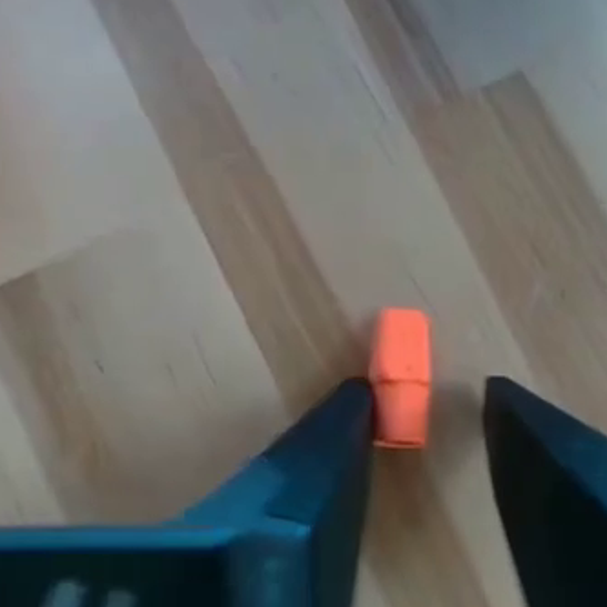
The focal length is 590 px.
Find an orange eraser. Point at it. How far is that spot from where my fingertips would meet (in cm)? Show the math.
Where the fingertips would meet: at (435, 400), depth ~ 10.9 cm
Orange eraser: at (401, 372), depth ~ 10.1 cm
Ahead = object depth - fingertip depth = 10.1 - 10.9 = -0.8 cm
Right of the fingertips ~ -0.7 cm
Down from the fingertips ~ -0.6 cm
Distance = sqrt(ahead**2 + right**2 + down**2) = sqrt((-0.8)**2 + (-0.7)**2 + (-0.6)**2) = 1.2 cm
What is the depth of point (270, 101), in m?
0.111
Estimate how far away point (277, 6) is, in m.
0.112
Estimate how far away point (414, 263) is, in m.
0.112
